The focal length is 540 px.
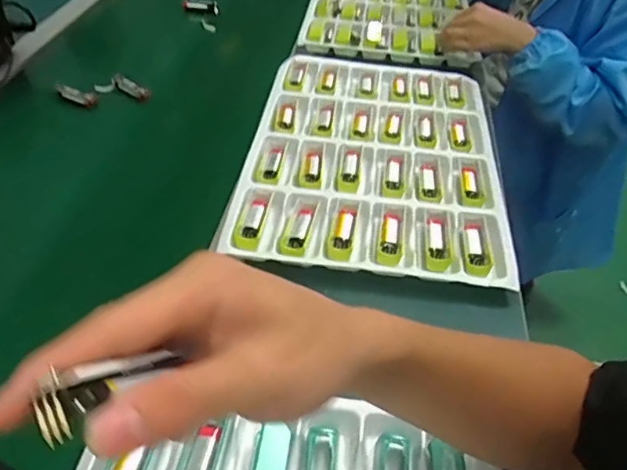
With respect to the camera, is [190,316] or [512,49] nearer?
[190,316]

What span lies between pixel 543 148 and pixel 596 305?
0.88m

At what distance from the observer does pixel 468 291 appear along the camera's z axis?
1.793 feet

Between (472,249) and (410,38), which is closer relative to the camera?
(472,249)

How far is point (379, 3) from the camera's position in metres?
1.03

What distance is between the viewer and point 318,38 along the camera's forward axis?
0.91m

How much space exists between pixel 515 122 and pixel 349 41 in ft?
1.04

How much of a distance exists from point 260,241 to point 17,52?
0.57 metres

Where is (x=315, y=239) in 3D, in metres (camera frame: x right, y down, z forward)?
(0.002, 0.005, 0.572)

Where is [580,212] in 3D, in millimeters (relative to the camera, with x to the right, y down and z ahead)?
(582, -49, 1154)

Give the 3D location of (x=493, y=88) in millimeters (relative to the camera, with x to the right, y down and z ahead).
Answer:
(359, -292, 1062)

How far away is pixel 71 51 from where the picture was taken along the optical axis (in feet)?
4.92

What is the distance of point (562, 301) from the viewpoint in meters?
1.60

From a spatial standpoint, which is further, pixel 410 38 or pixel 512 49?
pixel 410 38

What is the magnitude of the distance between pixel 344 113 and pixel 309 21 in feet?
0.92

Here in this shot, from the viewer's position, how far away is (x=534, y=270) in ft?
4.56

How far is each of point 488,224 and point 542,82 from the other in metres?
0.35

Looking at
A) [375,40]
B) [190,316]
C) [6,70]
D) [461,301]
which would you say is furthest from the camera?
[375,40]

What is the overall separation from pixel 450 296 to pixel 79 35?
52.69 inches

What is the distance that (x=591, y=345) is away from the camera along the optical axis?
1626 mm

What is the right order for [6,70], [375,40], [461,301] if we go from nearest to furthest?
[461,301], [6,70], [375,40]

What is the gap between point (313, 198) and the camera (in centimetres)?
61.9

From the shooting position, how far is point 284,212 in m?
0.62
